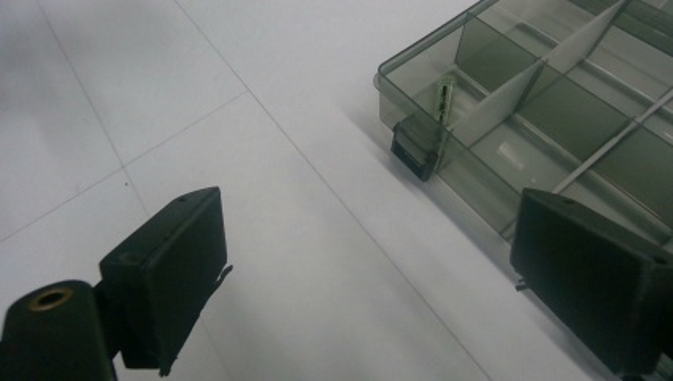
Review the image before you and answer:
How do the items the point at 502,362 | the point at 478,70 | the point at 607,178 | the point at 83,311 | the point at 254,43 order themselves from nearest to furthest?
the point at 83,311
the point at 502,362
the point at 607,178
the point at 478,70
the point at 254,43

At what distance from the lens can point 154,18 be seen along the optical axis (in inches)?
10.71

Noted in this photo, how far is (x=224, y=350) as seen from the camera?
16.3 centimetres

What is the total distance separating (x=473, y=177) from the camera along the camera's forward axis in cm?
15.5

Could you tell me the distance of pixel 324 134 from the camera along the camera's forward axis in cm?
21.0

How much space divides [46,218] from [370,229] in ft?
0.627

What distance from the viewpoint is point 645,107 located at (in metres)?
0.194

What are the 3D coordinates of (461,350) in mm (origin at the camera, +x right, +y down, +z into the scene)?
(56, 71, 153)

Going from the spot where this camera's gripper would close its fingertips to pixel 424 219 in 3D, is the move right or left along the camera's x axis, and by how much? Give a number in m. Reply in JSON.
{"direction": "right", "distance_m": 0.038}

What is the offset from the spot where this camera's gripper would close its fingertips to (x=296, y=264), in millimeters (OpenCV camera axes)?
(-29, 29, 65)

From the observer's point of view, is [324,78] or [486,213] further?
[324,78]

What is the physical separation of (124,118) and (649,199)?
305 millimetres

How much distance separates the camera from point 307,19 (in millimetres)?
254

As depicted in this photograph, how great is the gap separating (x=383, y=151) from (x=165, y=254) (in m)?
0.150

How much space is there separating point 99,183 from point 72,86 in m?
0.093

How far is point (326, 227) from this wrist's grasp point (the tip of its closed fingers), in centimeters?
7.4

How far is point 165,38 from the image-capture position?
260 mm

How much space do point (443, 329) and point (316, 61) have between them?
0.182 metres

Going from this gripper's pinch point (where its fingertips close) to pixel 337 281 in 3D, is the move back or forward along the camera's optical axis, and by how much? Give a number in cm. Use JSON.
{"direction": "forward", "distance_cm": 5.9}

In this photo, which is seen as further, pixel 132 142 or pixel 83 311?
pixel 132 142

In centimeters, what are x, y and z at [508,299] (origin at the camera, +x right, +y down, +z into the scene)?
(8.1, 5.0, 15.9)

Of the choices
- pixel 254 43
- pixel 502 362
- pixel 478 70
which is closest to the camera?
pixel 502 362

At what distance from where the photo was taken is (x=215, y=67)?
242 mm

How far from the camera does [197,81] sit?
9.37 inches

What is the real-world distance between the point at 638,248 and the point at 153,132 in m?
0.241

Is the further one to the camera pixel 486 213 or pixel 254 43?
pixel 254 43

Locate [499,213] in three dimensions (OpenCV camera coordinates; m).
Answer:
(0.075, 0.010, 0.156)
